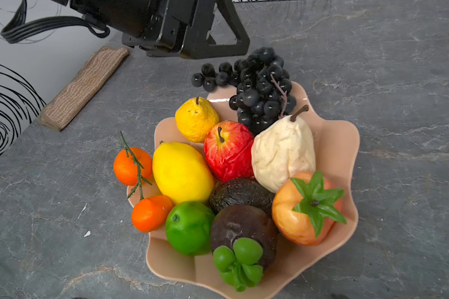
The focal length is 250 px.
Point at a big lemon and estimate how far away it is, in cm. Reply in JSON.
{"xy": [182, 174], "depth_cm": 27.2}
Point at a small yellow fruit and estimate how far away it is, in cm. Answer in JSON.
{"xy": [197, 116], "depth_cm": 30.6}
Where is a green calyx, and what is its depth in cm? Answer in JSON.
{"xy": [316, 205], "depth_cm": 19.4}
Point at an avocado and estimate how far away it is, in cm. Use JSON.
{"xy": [241, 191], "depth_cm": 26.0}
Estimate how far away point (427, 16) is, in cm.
38.9
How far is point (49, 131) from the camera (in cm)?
55.3
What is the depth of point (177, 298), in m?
0.282
